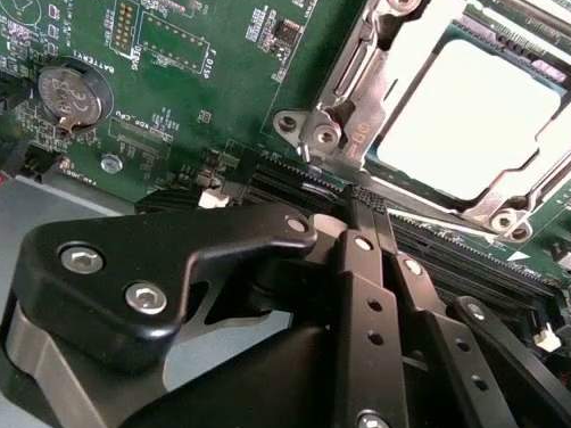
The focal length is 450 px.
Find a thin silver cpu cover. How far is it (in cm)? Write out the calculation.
Position in the image: (468, 125)
Endpoints: (436, 187), (504, 60)
Size in the image = √((504 - 436)² + (187 - 60)²) = 144 px
True size ≈ 4.3 cm
Depth = focal length · true size / size in the image = 450 · 4.3 / 144 = 13.4 cm
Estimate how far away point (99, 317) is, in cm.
6.6
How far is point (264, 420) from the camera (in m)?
0.07
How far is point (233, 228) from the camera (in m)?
0.10
